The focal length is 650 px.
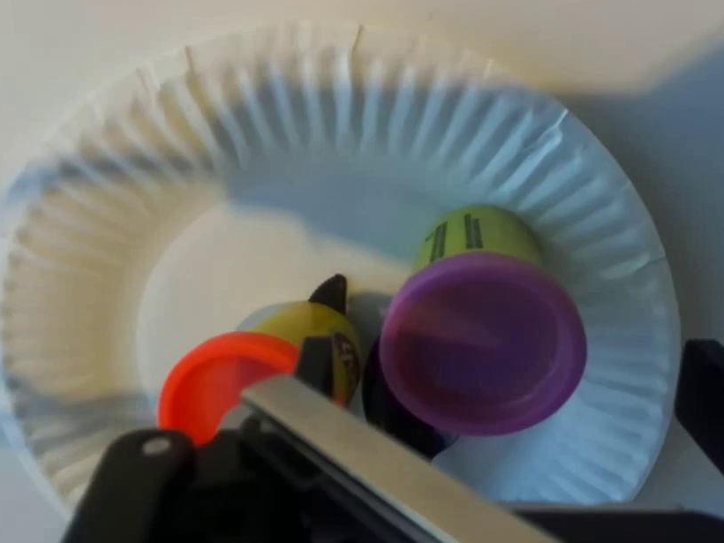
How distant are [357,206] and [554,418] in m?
0.103

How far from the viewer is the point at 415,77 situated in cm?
17.9

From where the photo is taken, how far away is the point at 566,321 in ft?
0.493

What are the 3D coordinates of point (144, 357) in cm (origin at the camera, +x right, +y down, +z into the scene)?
(-7.4, 2.9, 22.5)

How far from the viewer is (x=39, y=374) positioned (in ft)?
0.745

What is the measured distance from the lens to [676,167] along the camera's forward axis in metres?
0.194

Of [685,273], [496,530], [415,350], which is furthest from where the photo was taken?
[685,273]

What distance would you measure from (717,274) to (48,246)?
21.6 centimetres

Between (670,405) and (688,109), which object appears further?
(670,405)

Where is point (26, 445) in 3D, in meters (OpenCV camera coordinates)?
(-0.119, 0.062, 0.235)

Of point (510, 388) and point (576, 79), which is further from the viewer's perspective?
point (576, 79)

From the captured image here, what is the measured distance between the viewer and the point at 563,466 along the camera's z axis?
231 mm

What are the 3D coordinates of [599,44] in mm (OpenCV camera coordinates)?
(67, -64, 181)

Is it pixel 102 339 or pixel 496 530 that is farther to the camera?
pixel 102 339

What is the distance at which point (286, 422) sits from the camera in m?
0.109

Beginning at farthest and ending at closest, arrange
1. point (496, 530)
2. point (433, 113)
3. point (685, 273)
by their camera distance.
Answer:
point (685, 273)
point (433, 113)
point (496, 530)

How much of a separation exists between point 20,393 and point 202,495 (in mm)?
156

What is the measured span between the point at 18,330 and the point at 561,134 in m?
0.186

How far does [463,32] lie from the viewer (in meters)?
0.182

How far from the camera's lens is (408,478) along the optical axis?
0.088 m

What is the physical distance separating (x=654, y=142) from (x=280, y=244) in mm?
119

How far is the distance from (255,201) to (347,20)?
0.197ft

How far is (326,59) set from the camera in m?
0.181
